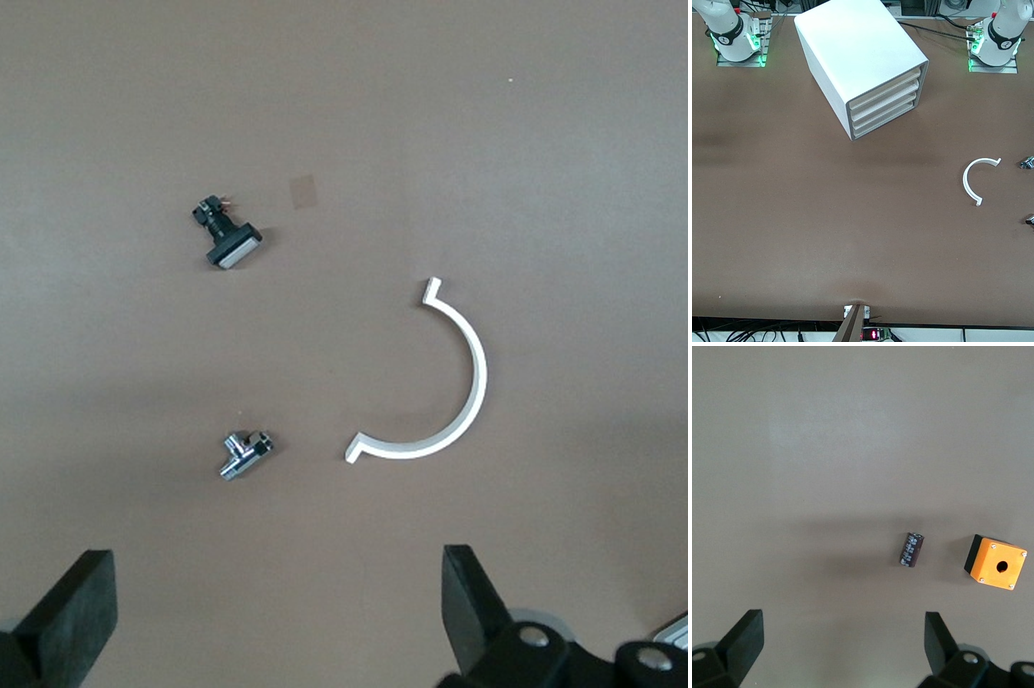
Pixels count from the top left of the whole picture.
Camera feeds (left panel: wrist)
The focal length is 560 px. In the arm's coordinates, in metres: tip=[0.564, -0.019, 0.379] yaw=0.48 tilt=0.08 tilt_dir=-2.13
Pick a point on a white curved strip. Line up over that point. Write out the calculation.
White curved strip: at (480, 376)
Where the gripper would land: (332, 363)
Gap right in the image ≈ 0.141 m
Gap up in the image ≈ -0.011 m
Image right, in the arm's axes = (cos(yaw), sin(yaw)) = (cos(0.48), sin(0.48)) = (0.887, 0.462)
Image up, in the arm's axes = (-sin(yaw), cos(yaw)) = (-0.462, 0.887)
Move = gap right × image right + gap up × image up = 0.141 × (0.887, 0.462) + (-0.011) × (-0.462, 0.887) = (0.130, 0.055) m
New position = tip + move = (0.564, -0.019) + (0.130, 0.055) = (0.694, 0.036) m
Length of the move = √(0.130² + 0.055²) = 0.141 m
Already lined up (within 0.02 m)? 0.141 ≥ 0.02, so no
